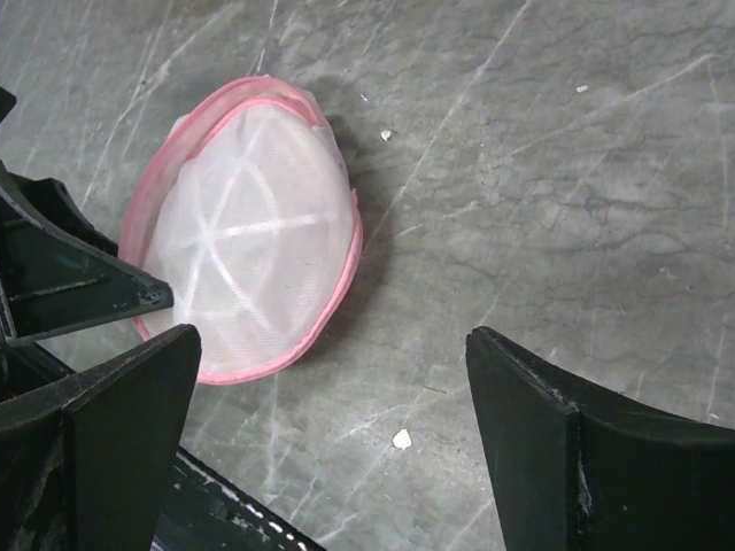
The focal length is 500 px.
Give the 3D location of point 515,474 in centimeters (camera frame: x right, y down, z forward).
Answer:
(3.1, 4.2, 10.6)

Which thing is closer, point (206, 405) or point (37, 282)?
point (37, 282)

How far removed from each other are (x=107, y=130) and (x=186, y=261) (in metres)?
0.238

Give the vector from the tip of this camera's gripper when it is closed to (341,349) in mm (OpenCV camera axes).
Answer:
(-4, 22, 123)

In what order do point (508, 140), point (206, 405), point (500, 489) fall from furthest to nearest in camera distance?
point (206, 405) → point (508, 140) → point (500, 489)

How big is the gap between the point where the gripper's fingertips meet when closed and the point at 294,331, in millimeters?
105

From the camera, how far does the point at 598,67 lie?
0.218m

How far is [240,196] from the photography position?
25.9 centimetres

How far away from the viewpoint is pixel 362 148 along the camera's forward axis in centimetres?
28.0

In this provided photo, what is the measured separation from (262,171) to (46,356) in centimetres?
32.8

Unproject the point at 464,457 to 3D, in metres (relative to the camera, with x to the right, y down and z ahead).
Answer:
(0.044, 0.083, 0.229)

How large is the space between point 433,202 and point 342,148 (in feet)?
0.227

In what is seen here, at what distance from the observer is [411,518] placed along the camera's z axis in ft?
0.785

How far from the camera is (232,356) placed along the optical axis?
262 mm

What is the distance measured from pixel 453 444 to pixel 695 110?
17.2cm

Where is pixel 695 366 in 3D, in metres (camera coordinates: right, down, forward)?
(0.121, 0.034, 0.187)

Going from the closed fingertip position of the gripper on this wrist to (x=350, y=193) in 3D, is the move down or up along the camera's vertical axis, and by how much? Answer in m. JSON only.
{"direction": "up", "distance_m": 0.059}

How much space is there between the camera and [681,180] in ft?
0.646

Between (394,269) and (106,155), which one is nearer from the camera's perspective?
(394,269)

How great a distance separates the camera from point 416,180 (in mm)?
259

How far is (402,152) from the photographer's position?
0.266 meters

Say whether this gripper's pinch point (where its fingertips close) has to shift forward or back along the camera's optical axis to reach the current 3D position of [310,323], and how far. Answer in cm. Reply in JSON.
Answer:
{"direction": "forward", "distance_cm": 10.0}

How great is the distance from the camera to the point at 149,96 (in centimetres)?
40.2

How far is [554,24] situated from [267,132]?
14.8 centimetres

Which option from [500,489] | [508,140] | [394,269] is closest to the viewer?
[500,489]

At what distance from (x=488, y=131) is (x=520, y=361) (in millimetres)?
161
